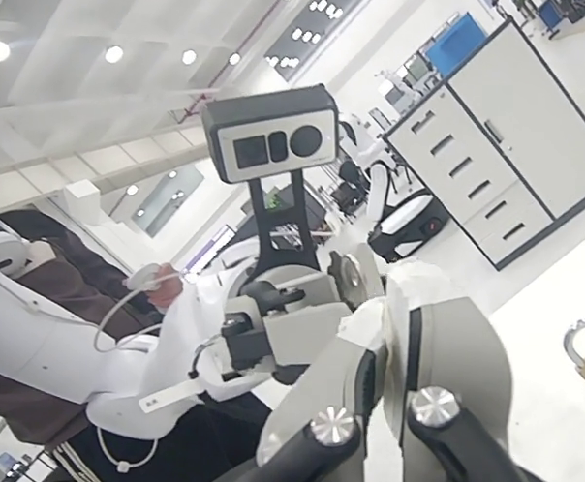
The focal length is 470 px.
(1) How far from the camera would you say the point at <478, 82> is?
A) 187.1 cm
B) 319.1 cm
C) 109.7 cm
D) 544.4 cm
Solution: A)
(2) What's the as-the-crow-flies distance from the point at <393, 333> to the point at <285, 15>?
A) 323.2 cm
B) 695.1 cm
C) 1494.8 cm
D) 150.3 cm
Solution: B)
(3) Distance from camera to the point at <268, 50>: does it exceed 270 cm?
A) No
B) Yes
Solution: B)
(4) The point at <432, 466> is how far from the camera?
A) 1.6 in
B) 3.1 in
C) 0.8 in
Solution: B)
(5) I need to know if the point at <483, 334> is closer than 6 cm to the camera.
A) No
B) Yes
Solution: A)
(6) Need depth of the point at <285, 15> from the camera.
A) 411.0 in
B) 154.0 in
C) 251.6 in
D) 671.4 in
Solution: C)
